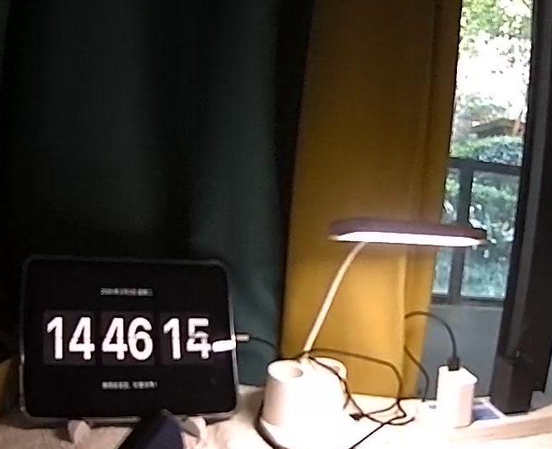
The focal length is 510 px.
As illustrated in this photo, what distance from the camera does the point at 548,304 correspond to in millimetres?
678

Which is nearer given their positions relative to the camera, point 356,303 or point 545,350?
point 356,303

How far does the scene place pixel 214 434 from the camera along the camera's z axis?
1.723 ft

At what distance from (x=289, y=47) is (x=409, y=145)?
175 mm

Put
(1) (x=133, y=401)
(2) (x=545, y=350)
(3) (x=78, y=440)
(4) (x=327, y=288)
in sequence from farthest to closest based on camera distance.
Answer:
(2) (x=545, y=350)
(4) (x=327, y=288)
(1) (x=133, y=401)
(3) (x=78, y=440)

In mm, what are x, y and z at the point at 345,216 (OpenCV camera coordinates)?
(77, -9, 564)

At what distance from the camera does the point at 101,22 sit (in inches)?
22.13

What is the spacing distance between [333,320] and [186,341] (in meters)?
0.171

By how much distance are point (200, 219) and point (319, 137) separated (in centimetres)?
17.1

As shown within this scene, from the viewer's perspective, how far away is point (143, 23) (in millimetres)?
563

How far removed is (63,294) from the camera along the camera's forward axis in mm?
543

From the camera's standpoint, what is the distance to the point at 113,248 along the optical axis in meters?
0.610

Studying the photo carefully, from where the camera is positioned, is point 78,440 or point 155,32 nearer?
point 78,440

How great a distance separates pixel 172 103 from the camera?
0.582m

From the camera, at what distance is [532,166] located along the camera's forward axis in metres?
0.687

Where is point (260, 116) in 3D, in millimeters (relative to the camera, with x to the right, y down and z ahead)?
(-20, -121, 569)

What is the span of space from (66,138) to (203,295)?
0.258m

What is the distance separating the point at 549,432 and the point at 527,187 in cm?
36.5

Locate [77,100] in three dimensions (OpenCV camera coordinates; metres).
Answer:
(-0.246, -0.152, 0.580)

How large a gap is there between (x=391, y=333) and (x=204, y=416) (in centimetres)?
23.6

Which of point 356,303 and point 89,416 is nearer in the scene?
point 89,416

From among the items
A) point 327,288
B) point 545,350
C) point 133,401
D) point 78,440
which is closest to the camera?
point 78,440

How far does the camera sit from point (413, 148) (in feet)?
1.788
